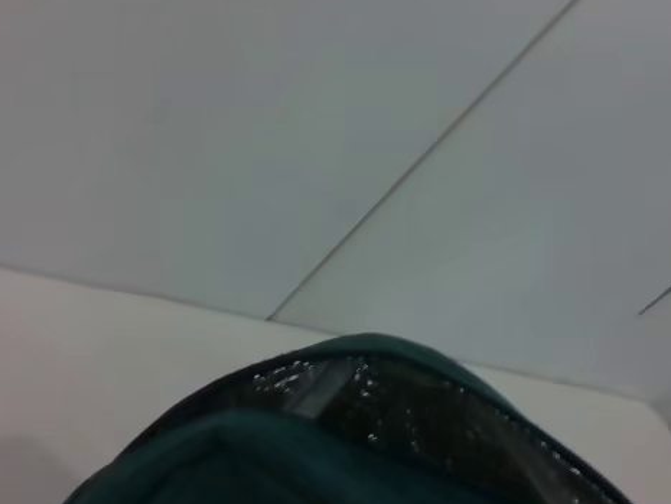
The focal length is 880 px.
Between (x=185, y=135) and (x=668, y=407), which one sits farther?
(x=668, y=407)

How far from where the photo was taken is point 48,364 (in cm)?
43.2

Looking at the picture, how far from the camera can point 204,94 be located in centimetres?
42.2

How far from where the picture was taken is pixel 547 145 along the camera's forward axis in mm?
553

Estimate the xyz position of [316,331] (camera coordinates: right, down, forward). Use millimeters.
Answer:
(-13, 57, 625)

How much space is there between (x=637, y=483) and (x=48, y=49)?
0.683 meters

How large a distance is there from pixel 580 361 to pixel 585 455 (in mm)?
94

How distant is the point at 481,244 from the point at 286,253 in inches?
6.01

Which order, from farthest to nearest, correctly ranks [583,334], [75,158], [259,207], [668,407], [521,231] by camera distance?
1. [668,407]
2. [583,334]
3. [521,231]
4. [259,207]
5. [75,158]

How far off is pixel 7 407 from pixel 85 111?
0.454 ft

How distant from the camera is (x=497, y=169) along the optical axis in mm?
554

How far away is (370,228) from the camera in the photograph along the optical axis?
0.553m

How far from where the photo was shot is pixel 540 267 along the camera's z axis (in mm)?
673

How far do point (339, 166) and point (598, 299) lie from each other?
350mm

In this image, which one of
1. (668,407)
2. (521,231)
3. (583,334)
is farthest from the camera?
(668,407)

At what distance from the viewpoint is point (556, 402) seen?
837 millimetres

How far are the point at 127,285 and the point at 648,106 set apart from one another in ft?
1.115

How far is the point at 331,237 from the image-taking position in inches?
21.48

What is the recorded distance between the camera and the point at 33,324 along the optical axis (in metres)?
0.444

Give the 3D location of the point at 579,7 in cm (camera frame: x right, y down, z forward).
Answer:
(12.8, -12.8, 46.9)

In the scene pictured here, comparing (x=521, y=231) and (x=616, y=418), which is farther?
(x=616, y=418)

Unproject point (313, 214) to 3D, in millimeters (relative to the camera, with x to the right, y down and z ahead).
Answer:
(-13, -22, 521)
